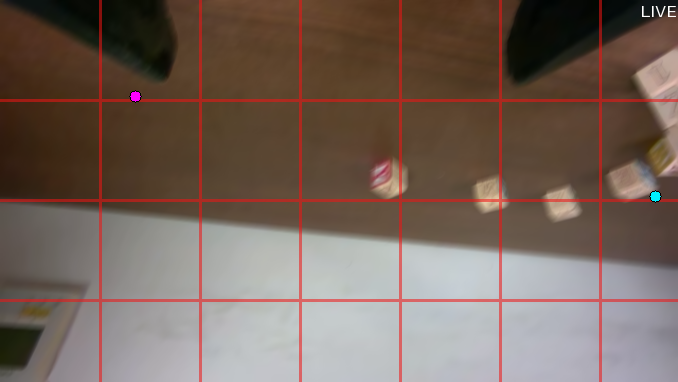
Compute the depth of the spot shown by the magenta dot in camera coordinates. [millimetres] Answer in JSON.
{"result_mm": 354}

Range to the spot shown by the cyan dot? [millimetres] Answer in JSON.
{"result_mm": 456}

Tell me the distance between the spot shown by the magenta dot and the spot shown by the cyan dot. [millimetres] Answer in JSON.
{"result_mm": 652}

